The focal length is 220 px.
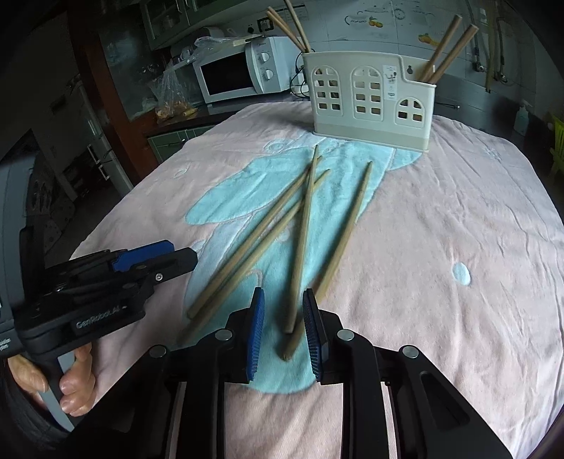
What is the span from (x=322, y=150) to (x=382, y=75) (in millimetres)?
146

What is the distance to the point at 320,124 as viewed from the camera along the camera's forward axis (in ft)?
1.03

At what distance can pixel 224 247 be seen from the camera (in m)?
0.20

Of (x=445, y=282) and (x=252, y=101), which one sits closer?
(x=445, y=282)

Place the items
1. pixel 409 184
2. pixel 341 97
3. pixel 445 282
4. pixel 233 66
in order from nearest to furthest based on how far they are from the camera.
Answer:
pixel 445 282 < pixel 409 184 < pixel 341 97 < pixel 233 66

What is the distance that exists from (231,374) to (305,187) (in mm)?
207

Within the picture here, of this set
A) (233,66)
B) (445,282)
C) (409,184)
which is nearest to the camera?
(445,282)

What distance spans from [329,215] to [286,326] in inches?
4.36

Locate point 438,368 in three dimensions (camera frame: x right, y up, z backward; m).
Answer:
(0.102, -0.082, -0.094)

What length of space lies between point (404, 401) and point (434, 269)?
0.13m

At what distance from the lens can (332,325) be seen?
3.30 inches

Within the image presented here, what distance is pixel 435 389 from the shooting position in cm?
4.2

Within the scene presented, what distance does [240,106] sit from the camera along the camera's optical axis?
69.1 cm

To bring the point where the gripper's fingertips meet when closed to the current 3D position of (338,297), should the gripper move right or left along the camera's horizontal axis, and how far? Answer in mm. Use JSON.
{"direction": "right", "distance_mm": 40}

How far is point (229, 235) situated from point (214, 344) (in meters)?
0.15

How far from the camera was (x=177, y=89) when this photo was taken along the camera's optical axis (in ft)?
2.81

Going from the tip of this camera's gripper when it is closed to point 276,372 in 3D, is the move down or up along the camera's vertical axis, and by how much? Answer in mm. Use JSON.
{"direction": "down", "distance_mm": 47}

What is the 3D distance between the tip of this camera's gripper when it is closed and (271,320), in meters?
0.03

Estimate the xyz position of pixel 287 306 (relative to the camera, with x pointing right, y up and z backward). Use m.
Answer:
(0.005, -0.046, -0.149)

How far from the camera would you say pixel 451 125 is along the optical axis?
31.6cm

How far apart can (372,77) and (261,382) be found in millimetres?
349

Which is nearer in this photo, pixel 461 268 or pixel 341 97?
pixel 461 268

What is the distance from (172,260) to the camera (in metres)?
0.14

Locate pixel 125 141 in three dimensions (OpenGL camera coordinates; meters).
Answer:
(-0.854, 0.543, -0.875)

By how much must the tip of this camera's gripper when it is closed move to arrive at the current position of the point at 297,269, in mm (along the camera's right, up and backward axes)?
(11, 14, -35)

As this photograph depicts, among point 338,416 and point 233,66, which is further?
point 233,66

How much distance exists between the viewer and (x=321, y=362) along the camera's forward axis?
2.59 inches
